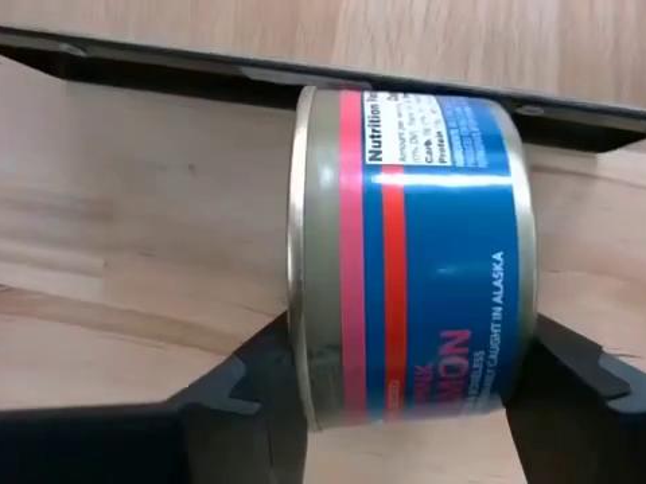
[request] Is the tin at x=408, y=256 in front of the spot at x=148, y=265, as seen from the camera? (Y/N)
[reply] Y
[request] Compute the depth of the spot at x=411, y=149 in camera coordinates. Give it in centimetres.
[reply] 7.9 centimetres
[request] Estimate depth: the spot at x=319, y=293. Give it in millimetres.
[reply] 74 millimetres
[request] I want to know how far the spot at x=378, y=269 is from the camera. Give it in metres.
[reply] 0.074 metres
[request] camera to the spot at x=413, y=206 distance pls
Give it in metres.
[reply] 0.074 metres
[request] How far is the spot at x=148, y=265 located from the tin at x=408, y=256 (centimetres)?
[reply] 12.7 centimetres
